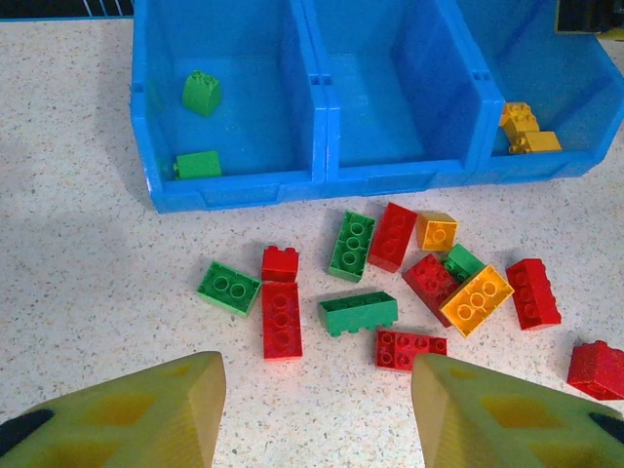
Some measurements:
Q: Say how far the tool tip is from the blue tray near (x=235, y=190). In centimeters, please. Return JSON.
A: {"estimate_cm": 26}
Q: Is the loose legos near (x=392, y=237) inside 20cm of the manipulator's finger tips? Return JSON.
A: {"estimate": false}
